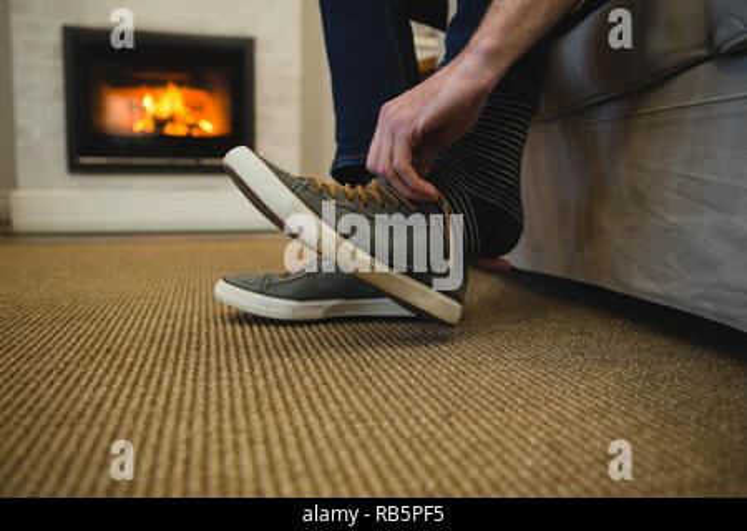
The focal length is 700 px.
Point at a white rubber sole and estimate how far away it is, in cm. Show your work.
Pixel: (292, 204)
Edge pixels: (224, 160), (455, 322)
Apparent span = sqrt((455 - 224)^2 + (322 - 160)^2) = 282 px
Real span ≈ 28.1 cm
Depth = focal length * real span / apparent span = 700 * 28.1 / 282 = 69.8 cm
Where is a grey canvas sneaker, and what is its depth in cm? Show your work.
Pixel: (342, 248)
Edge pixels: (226, 156), (463, 292)
Apparent span = sqrt((463 - 226)^2 + (292 - 156)^2) = 273 px
Real span ≈ 27.5 cm
Depth = focal length * real span / apparent span = 700 * 27.5 / 273 = 70.5 cm
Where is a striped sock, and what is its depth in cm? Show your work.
Pixel: (490, 171)
Edge pixels: (473, 256), (507, 78)
Apparent span = sqrt((507 - 473)^2 + (256 - 78)^2) = 181 px
Real span ≈ 20.1 cm
Depth = focal length * real span / apparent span = 700 * 20.1 / 181 = 77.7 cm
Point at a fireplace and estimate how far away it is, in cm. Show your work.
Pixel: (156, 102)
Edge pixels: (67, 107), (253, 97)
Apparent span = sqrt((253 - 67)^2 + (107 - 97)^2) = 186 px
Real span ≈ 63.0 cm
Depth = focal length * real span / apparent span = 700 * 63.0 / 186 = 237.1 cm
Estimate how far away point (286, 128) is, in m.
2.48
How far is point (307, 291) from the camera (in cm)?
76.4
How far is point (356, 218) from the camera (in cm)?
71.5
